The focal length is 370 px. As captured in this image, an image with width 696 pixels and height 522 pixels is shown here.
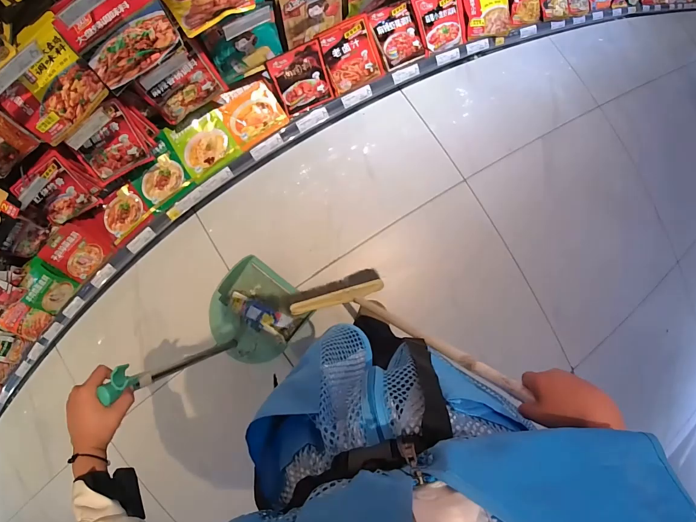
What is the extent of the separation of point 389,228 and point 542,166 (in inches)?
24.31

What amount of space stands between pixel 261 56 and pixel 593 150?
1.25 meters

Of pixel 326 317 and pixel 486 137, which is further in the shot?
pixel 486 137

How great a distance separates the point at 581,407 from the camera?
299 millimetres

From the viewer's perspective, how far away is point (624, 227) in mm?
1186

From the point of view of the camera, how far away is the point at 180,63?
0.59m

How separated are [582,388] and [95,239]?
1176 mm

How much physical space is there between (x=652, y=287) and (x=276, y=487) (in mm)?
1571

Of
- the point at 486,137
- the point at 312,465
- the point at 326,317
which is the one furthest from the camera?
the point at 486,137

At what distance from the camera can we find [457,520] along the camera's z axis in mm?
145

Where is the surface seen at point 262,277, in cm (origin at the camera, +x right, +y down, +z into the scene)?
(-26.6, 4.9, 113.8)

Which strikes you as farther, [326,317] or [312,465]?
[326,317]

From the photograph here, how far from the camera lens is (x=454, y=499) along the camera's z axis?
0.540ft

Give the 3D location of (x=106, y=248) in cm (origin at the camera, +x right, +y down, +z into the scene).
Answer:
(-71.2, -5.9, 92.5)

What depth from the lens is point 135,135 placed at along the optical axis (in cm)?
73.1

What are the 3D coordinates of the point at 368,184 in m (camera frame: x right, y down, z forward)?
(0.063, -0.245, 1.177)

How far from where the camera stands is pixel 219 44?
71.3 cm

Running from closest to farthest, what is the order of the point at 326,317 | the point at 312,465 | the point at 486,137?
the point at 312,465, the point at 326,317, the point at 486,137

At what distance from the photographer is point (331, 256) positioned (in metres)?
1.18

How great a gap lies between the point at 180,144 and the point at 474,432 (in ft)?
3.21

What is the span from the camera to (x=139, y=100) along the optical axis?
0.74 meters

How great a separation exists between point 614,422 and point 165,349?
120.0cm

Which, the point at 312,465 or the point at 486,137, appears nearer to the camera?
the point at 312,465
